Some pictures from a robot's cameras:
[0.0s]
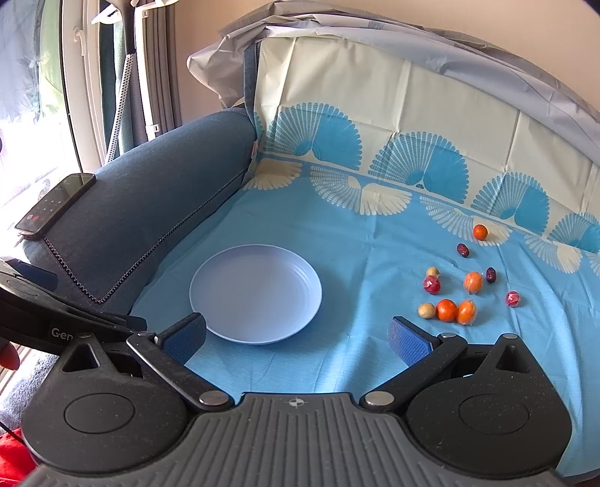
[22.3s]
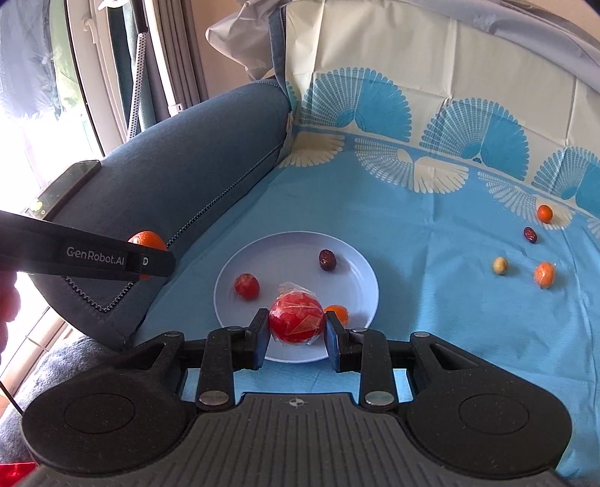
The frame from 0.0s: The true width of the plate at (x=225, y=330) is 19.8 centimeters.
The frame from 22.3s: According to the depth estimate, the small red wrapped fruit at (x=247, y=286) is 33.7 centimeters from the camera.
